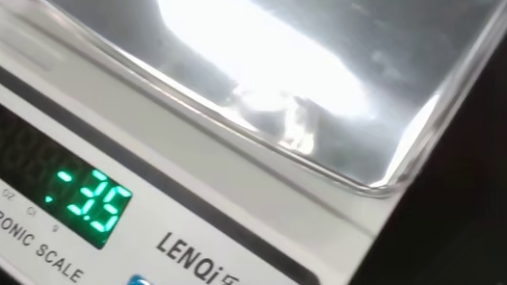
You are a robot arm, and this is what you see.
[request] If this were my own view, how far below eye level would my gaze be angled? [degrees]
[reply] Approx. 63°
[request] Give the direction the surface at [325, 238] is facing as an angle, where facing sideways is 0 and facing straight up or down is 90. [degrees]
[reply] Approx. 88°
